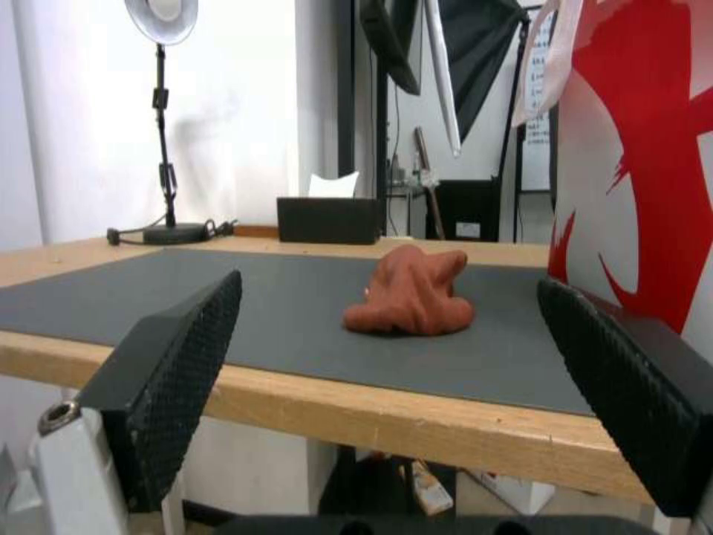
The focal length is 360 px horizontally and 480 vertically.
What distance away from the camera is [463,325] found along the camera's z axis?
336 millimetres

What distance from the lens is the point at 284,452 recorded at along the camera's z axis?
107.6 centimetres

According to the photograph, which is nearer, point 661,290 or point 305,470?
point 661,290

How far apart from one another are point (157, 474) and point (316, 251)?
2.202ft

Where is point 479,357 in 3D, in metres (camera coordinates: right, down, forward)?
(0.097, 0.053, 0.289)

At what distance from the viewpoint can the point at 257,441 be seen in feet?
3.606

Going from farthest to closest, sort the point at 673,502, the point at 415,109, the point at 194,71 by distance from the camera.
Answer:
the point at 415,109 → the point at 194,71 → the point at 673,502

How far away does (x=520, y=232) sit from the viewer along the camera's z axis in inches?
106.87

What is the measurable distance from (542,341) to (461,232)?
256.1cm

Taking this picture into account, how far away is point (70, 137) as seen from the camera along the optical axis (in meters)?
1.159

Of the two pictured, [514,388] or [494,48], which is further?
[494,48]

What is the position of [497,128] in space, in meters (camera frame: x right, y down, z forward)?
(1.014, -0.764, 2.610)

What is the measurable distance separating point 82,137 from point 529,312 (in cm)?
135.1

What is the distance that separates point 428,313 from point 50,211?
1441 millimetres

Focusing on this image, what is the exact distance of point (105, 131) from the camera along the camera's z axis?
43.90 inches

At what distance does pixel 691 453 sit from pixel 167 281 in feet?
1.835

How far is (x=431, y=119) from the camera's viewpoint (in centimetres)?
273.3

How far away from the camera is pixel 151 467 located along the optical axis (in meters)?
0.075

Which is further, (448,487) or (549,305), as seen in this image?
(448,487)

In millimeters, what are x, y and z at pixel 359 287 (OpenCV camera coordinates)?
(3, 18, 483)

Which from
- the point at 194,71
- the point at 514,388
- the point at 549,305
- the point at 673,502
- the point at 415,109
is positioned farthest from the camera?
the point at 415,109

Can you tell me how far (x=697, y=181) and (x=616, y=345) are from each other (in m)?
0.250

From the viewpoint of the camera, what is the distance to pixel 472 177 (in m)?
2.731
